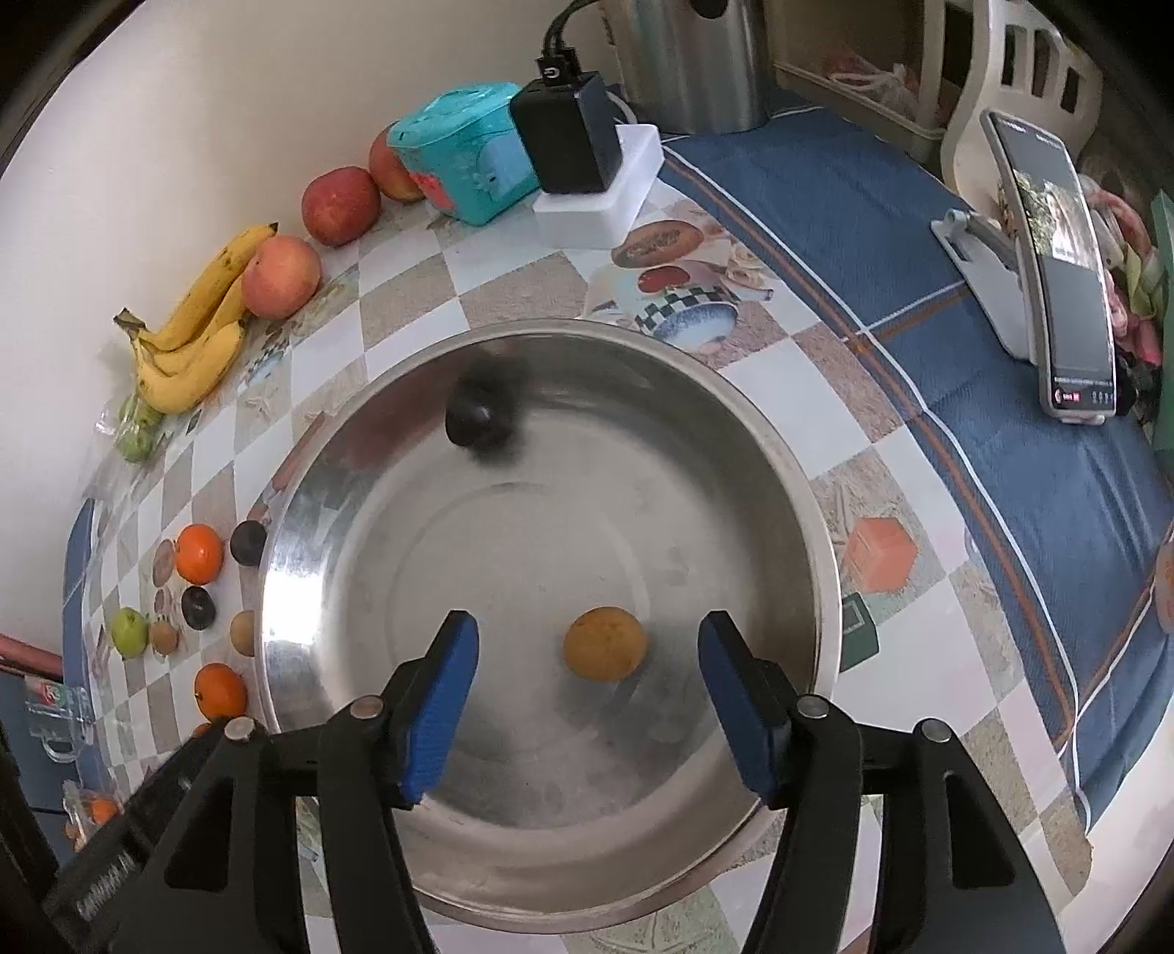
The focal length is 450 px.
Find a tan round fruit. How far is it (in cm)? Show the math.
Position in the image: (605, 643)
Edge pixels: (563, 644), (647, 644)
Span in pixels = 647 − 563 = 84 px
Physical span ≈ 2.8 cm
Depth = focal length × physical span ÷ span in pixels = 450 × 2.8 ÷ 84 = 15.0 cm
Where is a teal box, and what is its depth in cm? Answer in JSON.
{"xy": [462, 150], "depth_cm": 20.3}
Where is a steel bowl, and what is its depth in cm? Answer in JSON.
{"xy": [642, 488], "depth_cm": 17.4}
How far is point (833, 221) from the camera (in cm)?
19.7
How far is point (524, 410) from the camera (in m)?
0.194
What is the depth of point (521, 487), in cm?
18.9
